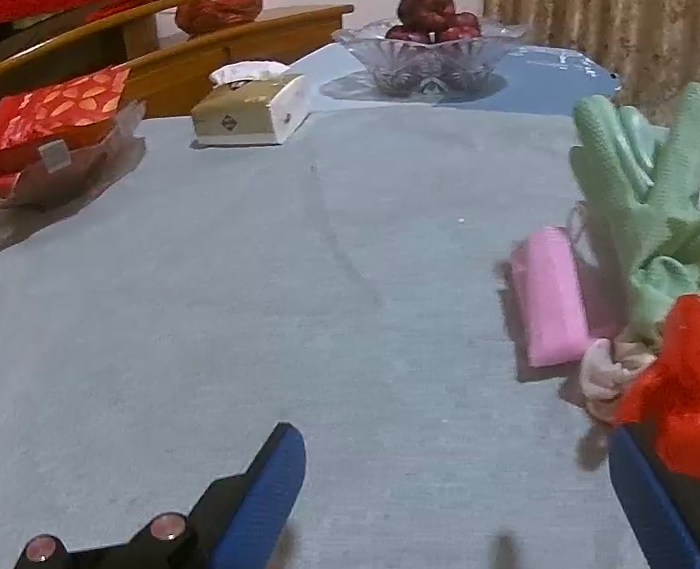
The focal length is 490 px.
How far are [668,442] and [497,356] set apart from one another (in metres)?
0.101

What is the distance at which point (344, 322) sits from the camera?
0.269 metres

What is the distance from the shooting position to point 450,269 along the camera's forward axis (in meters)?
0.293

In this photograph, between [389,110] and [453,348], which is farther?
[389,110]

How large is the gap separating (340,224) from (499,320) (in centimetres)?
14.8

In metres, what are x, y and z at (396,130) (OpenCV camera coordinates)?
(0.043, -0.160, 0.488)

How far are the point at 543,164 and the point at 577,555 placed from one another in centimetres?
33.6

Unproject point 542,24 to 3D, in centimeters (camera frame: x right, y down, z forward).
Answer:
(88.2, -131.4, 203.4)

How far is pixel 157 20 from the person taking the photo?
1.372 metres

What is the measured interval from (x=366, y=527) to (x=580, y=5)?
239.1 centimetres

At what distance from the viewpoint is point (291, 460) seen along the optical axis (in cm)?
10.8

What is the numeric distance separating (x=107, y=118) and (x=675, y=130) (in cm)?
52.1

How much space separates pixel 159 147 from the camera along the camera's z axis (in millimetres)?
582

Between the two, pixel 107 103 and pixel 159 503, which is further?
pixel 107 103

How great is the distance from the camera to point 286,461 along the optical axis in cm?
10.5

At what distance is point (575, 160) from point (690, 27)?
208.1 centimetres

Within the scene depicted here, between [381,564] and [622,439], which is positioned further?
[381,564]

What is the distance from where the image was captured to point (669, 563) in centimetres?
5.8

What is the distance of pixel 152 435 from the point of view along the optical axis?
220mm

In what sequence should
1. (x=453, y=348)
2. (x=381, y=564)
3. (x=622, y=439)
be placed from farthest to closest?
1. (x=453, y=348)
2. (x=381, y=564)
3. (x=622, y=439)

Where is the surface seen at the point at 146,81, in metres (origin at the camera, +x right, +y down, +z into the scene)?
(-0.521, -0.490, 1.049)

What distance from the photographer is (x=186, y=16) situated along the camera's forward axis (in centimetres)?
117.0

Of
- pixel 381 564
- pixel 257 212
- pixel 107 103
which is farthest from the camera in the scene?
pixel 107 103
